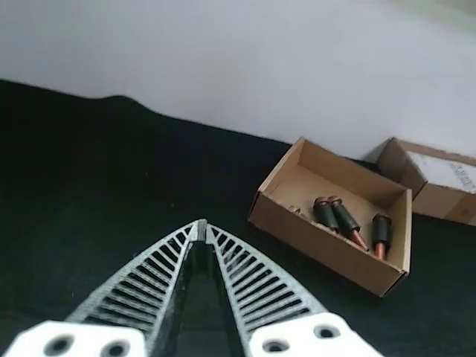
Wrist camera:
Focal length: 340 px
[request] I'm about to grab the cardboard box. How wide is it?
[reply] 6.2 in
[request] i need the depth for the cardboard box
[reply] 13.2 in
